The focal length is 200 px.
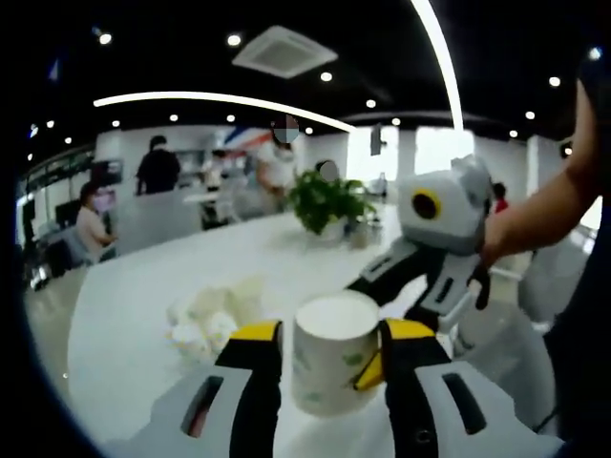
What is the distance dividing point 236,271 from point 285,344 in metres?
0.359

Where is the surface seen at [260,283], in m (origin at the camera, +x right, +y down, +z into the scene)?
(-0.142, 0.106, 0.414)

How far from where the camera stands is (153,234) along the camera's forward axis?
2.538 feet

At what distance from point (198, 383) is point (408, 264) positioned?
17.9cm

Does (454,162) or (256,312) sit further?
(256,312)

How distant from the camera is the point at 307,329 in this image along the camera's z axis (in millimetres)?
103

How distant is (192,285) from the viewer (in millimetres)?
502

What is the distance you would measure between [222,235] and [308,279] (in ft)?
2.056

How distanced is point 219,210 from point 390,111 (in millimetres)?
4429

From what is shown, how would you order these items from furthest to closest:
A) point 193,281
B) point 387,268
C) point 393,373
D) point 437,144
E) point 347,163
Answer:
point 347,163
point 437,144
point 193,281
point 387,268
point 393,373

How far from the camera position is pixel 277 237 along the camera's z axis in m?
0.965

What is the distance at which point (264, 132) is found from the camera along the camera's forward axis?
5253 millimetres

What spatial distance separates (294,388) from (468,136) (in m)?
5.956

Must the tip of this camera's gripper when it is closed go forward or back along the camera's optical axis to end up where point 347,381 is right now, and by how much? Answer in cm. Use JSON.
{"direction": "back", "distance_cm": 2.5}

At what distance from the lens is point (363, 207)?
804 mm

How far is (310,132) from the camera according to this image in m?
5.990

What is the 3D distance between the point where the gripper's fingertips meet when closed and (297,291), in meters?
0.425

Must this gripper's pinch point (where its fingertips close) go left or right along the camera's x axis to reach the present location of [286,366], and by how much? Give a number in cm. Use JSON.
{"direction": "left", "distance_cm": 6.5}

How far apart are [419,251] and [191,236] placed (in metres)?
1.124

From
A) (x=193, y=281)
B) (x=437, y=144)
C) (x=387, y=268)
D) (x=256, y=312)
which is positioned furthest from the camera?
(x=437, y=144)

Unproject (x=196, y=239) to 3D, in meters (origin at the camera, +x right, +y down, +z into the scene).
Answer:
(-0.671, 0.022, 0.897)

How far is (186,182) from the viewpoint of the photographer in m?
3.863

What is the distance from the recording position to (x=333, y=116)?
5094mm

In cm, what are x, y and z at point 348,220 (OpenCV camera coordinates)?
(9.9, -6.1, 89.2)

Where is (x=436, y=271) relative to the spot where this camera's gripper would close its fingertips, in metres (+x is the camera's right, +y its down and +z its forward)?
(0.101, -0.018, 0.037)

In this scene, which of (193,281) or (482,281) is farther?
(193,281)
